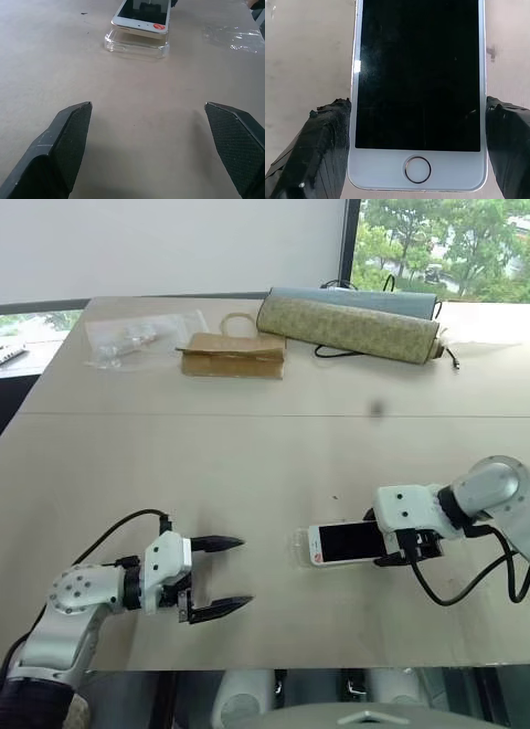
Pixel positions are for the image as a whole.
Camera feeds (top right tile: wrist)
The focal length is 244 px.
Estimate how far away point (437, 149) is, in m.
0.094
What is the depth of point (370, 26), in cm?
10.3
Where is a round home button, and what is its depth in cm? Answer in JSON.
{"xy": [418, 168], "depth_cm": 9.4}
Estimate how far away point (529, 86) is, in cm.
11.7
